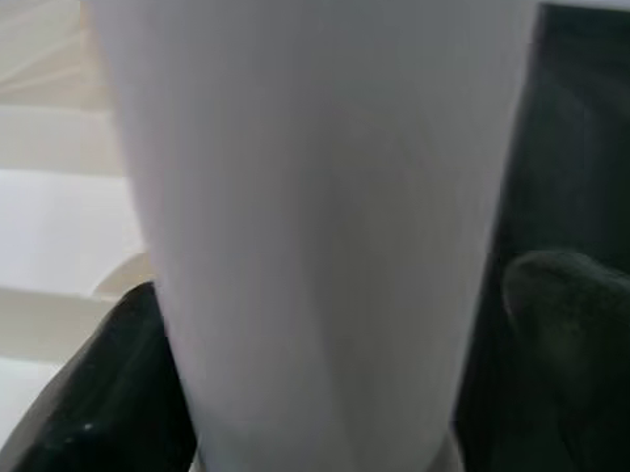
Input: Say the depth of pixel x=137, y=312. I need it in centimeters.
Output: Close to 6.9 centimeters.
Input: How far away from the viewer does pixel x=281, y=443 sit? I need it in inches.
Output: Depth: 2.5 inches.
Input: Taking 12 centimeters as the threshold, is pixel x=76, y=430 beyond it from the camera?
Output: No
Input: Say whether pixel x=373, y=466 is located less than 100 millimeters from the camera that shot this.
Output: Yes
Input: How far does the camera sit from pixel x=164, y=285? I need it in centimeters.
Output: About 6.6 centimeters.
